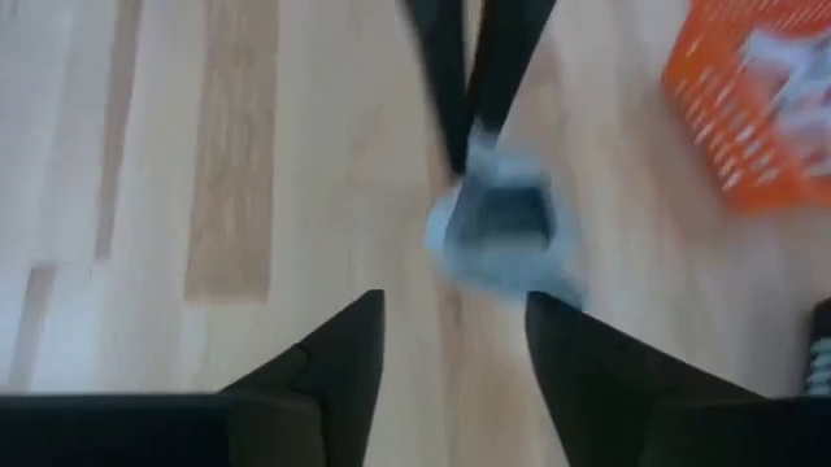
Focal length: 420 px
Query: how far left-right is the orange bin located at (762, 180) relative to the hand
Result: 0.141 m right.
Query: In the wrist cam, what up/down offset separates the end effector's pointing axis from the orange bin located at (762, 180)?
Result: 0.013 m up.
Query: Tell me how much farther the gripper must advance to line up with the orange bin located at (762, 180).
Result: 0.086 m.
